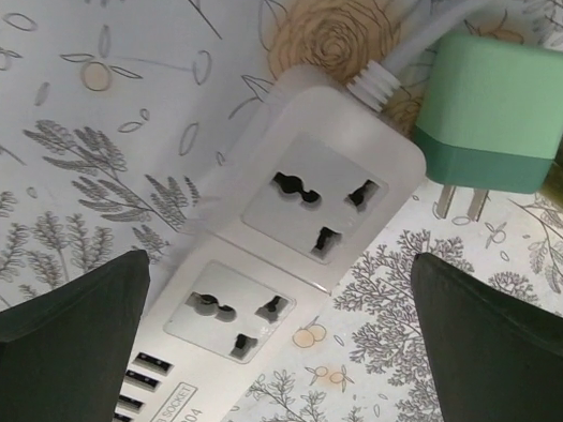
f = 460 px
Of pixel <35, 146> and pixel <11, 401>, which one is farther from the camera? pixel <35, 146>
Is pixel <410, 23> less than 8 centimetres out from the lens? True or false? false
From this vantage point, how far off is pixel <35, 230>? approximately 16.9 centimetres
